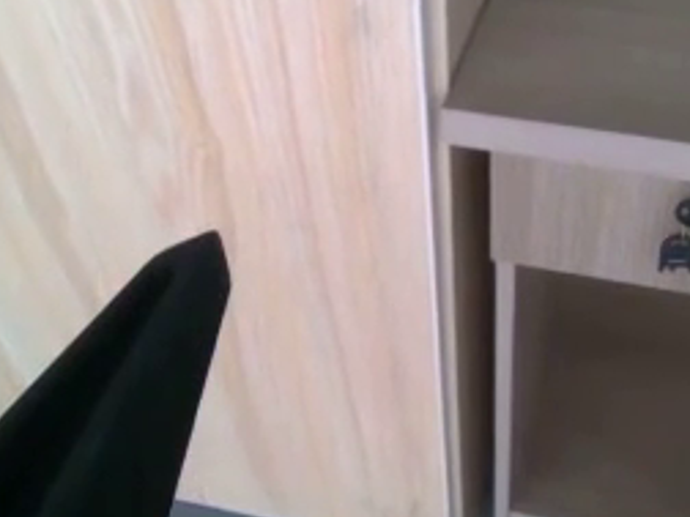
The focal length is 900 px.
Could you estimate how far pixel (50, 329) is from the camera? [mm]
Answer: 869 millimeters
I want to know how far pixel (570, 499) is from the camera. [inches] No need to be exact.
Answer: 38 inches
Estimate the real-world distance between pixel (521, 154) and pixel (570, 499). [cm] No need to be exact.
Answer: 55 centimeters
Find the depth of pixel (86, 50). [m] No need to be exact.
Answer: 0.61 meters
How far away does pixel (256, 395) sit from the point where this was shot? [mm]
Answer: 855 millimeters
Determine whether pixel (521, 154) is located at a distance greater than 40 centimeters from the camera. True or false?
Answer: true
